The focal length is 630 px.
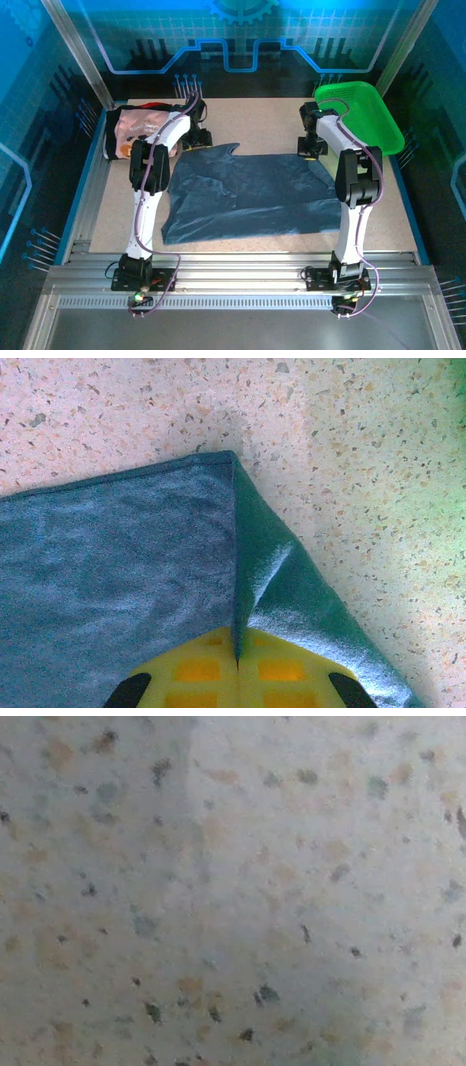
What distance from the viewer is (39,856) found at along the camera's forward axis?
8.1 cm

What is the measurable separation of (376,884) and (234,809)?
2.4 cm

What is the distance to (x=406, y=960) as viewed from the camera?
0.318ft

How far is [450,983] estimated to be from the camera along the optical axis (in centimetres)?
9.9

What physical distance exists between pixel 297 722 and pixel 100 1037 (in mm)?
51

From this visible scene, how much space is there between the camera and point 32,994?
8.4 cm

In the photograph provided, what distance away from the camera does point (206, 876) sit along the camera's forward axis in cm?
8.7

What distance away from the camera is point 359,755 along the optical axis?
0.089 meters

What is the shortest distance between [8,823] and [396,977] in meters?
0.060

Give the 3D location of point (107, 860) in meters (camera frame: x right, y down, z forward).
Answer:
(-0.017, -0.004, 0.083)

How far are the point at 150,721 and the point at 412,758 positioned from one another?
0.119 ft

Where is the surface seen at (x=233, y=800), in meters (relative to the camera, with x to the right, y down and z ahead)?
(0.000, -0.012, 0.086)

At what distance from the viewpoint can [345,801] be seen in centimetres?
9.0

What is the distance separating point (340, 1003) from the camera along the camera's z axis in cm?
9.6

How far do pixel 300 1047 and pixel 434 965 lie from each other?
2.3 cm

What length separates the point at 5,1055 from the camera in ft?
0.279

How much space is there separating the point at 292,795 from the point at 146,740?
0.069 ft

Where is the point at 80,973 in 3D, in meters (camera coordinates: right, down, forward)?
(-0.021, 0.012, 0.085)
